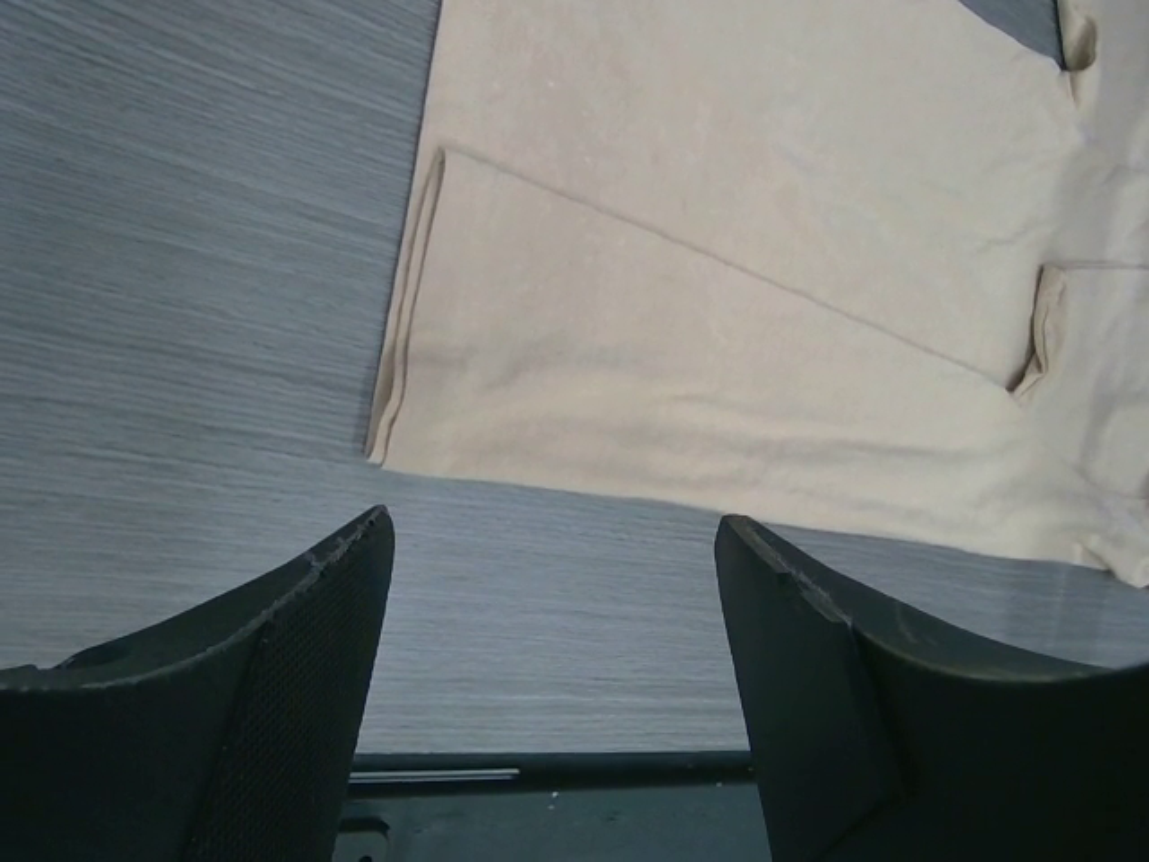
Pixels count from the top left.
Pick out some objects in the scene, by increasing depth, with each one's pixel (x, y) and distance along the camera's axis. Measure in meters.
1. beige cloth: [780, 261], 0.384 m
2. beige cloth: [1085, 387], 0.514 m

